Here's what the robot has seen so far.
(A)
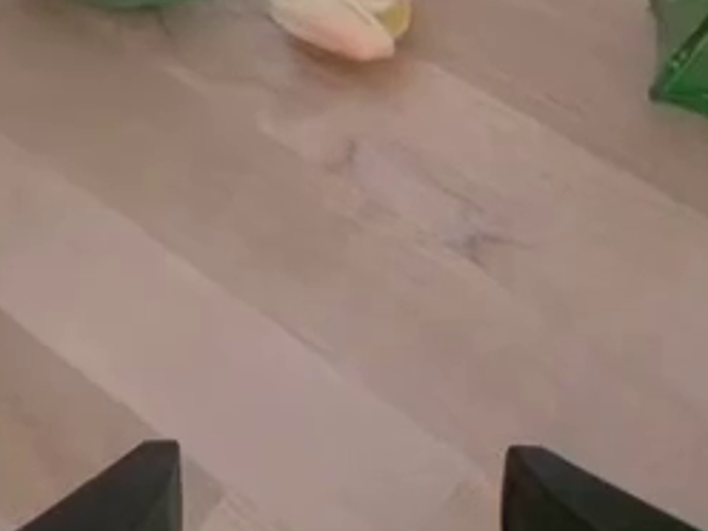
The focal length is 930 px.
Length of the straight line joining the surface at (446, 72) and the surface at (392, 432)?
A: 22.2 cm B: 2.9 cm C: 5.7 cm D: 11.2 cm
D

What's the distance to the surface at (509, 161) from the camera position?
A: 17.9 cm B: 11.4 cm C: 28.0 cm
C

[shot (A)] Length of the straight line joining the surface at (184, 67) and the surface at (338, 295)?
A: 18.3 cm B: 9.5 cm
B

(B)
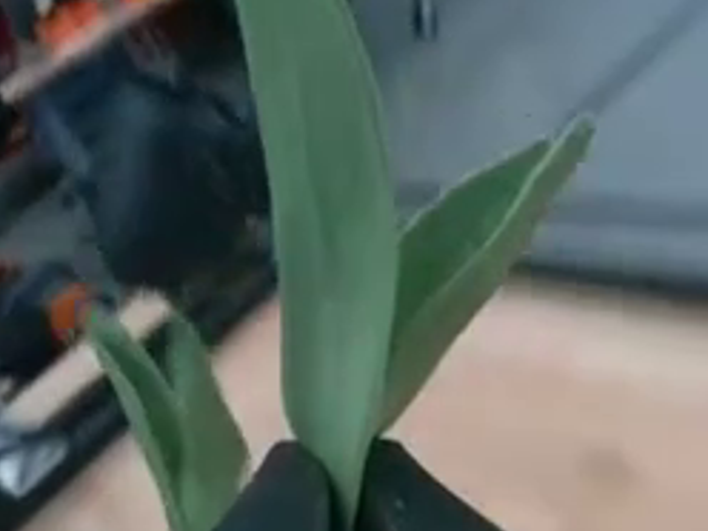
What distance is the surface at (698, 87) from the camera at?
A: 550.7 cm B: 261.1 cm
B

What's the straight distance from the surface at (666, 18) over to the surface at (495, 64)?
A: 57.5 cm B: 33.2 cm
A

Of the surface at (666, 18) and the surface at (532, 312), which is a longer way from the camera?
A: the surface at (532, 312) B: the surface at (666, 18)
B

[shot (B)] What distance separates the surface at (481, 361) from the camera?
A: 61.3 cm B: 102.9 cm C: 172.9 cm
A

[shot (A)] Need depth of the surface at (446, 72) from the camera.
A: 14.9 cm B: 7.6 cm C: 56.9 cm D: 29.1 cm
D

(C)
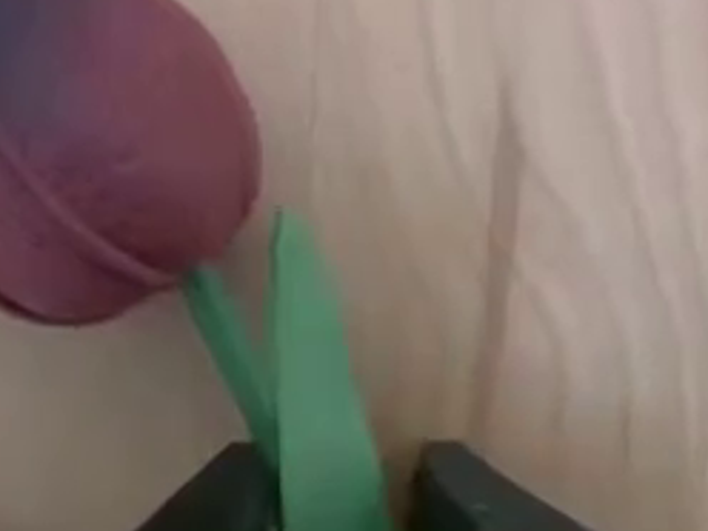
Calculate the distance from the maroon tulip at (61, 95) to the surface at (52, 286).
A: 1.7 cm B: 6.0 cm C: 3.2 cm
A

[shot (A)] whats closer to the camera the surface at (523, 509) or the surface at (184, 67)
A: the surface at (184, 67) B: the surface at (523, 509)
B

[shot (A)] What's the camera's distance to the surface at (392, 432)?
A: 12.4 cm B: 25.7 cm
B

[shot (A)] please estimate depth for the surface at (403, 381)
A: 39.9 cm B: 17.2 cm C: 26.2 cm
C

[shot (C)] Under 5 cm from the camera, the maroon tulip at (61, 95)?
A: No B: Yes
A

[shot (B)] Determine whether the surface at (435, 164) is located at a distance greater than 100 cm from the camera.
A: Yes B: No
A

